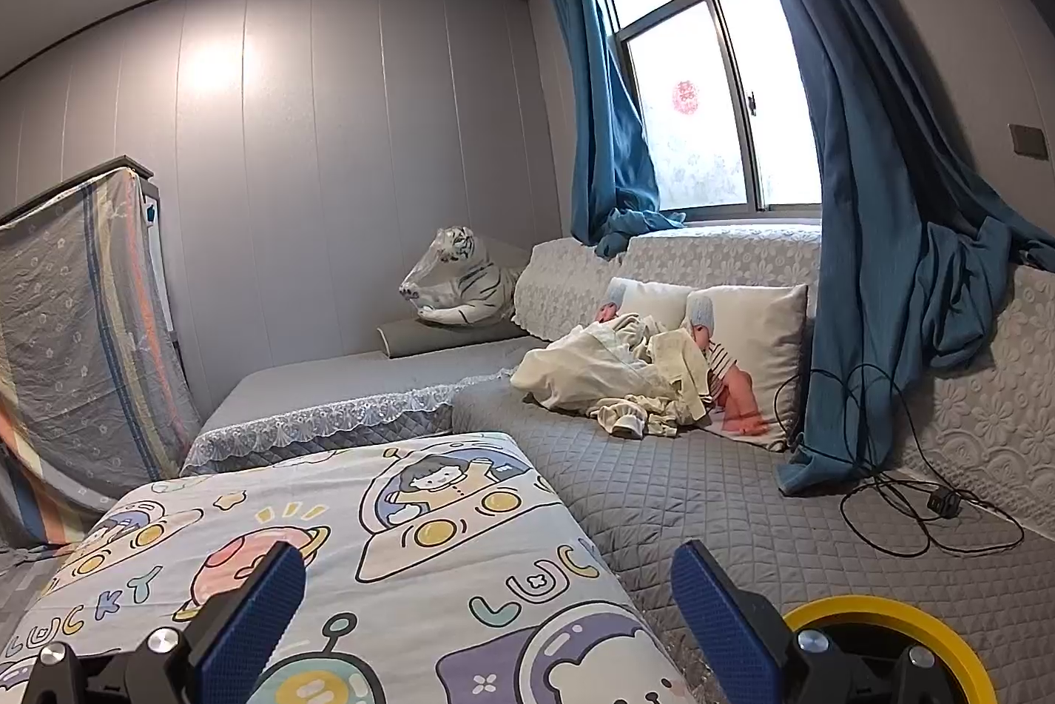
Operator: Planning a pinch grasp: is the plush tiger at x=455, y=286 narrower than the 0.41 metres finger gap?
Robot: nope
Operator: Distance from the grey quilted bed cover at x=644, y=496 to the plush tiger at x=455, y=286? (in m) Leave out the unit.
Robot: 1.8
Operator: What distance separates the grey quilted bed cover at x=644, y=496 from the camera? (in m) Leave out the unit.
Robot: 0.7
